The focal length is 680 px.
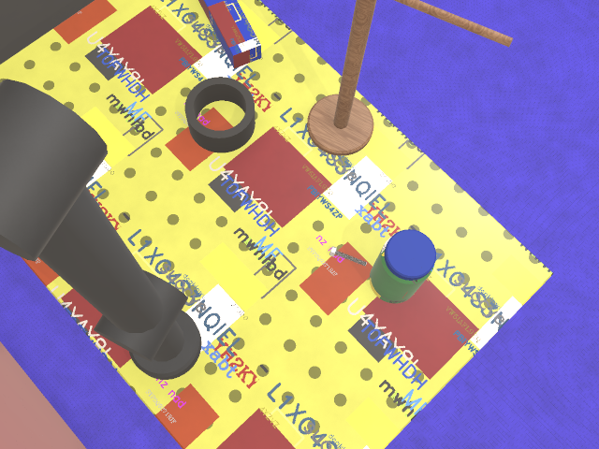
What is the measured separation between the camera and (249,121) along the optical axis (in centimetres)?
97.7

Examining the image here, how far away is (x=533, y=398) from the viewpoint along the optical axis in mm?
1622

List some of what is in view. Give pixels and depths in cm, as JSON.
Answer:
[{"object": "jar", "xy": [402, 266], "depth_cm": 82.7}]

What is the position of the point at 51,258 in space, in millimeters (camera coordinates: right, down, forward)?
(-163, 23, 452)

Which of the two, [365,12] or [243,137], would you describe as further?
[243,137]

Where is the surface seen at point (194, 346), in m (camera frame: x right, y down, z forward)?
(-0.135, 0.157, 0.879)

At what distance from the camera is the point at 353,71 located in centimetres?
87.0

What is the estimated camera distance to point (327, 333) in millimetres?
928

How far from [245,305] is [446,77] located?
120.6 centimetres

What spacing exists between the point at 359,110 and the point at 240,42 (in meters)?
0.21

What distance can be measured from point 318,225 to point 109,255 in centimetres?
51.1

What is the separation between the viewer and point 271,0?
197.0cm

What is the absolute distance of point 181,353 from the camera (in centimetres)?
87.6

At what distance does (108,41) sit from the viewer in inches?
41.99

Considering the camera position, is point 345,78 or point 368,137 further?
point 368,137

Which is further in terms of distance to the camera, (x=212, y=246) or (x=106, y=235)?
(x=212, y=246)

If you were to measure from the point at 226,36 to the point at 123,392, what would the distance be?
0.92m

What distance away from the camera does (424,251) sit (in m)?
0.83
